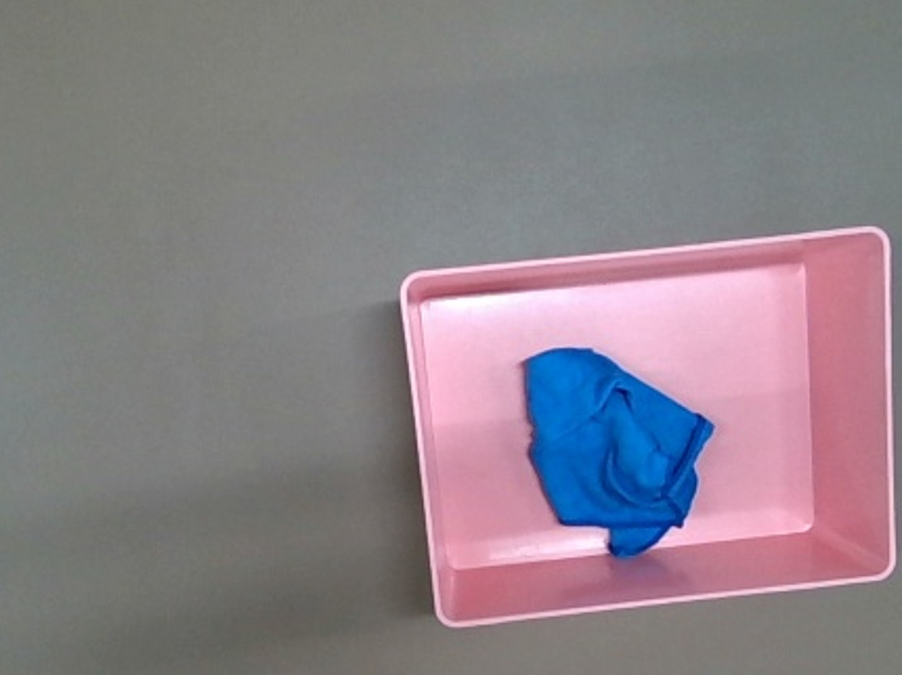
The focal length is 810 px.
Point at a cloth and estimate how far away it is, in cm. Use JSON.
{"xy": [617, 447], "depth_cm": 61.8}
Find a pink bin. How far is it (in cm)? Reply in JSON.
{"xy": [762, 332], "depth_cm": 62.4}
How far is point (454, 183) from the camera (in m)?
0.598
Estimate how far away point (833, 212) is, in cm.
60.5
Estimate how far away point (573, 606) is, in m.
0.570
